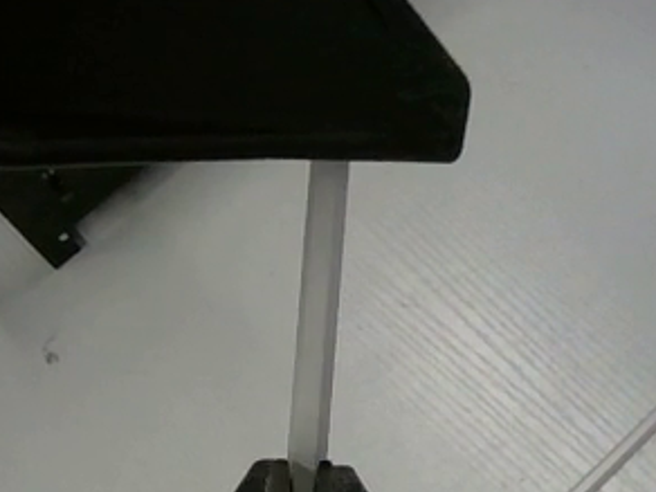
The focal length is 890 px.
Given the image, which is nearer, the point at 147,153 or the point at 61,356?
the point at 147,153

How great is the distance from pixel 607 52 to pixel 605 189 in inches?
3.45

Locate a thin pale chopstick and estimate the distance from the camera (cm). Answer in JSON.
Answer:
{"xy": [315, 317], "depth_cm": 14.7}

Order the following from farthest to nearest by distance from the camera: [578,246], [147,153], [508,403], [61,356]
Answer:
[61,356], [578,246], [508,403], [147,153]

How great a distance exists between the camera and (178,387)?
44.5cm

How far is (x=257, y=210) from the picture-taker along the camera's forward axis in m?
0.492

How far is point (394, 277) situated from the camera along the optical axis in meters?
0.453

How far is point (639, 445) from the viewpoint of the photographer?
38.2cm

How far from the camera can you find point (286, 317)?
453 mm

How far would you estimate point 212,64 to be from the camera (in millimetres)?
119

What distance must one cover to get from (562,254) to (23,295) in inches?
11.54

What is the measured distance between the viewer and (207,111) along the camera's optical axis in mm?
121

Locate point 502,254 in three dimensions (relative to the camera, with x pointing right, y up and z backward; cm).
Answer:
(8.6, -0.5, -44.6)

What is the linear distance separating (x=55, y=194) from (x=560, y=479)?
11.53 inches

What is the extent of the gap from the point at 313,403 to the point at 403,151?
1.81 inches

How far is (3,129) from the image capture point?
0.112 metres

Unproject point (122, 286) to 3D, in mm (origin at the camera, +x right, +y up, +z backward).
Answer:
(-113, -23, -485)

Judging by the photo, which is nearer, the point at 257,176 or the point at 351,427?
the point at 351,427
